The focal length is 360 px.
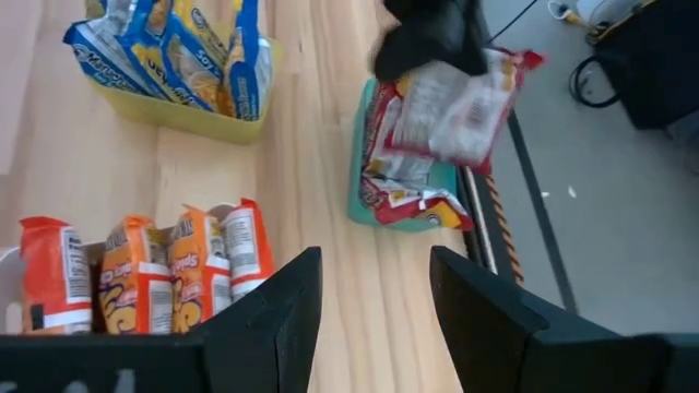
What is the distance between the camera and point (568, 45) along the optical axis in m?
2.167

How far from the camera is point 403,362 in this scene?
412 mm

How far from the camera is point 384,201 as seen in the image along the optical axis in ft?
1.173

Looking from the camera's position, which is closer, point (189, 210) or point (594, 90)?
point (189, 210)

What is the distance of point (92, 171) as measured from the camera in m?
0.390

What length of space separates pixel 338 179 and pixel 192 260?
24.0 cm

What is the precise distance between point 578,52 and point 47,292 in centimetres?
270.2

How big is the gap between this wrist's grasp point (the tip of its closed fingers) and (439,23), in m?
0.163

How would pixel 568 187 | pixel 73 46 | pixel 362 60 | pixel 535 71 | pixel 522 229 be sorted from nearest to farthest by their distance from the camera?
pixel 73 46, pixel 362 60, pixel 522 229, pixel 568 187, pixel 535 71

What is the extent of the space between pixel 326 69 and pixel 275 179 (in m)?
0.197

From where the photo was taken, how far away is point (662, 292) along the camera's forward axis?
1.665m

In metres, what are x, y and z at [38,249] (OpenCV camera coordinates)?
(-0.205, 0.034, 0.234)

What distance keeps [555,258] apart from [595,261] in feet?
0.764

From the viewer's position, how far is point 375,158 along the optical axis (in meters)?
0.393

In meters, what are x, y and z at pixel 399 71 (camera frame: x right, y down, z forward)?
(0.033, -0.082, 0.229)

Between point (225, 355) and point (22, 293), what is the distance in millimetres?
283

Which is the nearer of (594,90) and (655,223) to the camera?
(655,223)

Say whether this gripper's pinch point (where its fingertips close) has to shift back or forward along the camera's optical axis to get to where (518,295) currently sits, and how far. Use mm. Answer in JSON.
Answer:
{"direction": "back", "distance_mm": 36}

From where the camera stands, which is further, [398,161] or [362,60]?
[362,60]

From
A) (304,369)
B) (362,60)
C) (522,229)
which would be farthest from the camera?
(522,229)

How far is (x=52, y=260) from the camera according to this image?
0.770 ft

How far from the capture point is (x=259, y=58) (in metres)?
0.345

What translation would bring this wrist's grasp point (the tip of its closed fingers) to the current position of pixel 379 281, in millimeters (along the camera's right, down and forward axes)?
(29, 83, 330)

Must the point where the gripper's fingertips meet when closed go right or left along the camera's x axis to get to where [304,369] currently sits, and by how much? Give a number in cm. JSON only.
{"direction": "left", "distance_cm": 2.0}

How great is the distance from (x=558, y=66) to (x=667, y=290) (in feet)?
4.304

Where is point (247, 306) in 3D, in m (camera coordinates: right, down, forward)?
(-0.019, 0.020, 0.067)

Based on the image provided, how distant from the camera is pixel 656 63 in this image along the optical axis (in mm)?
1874
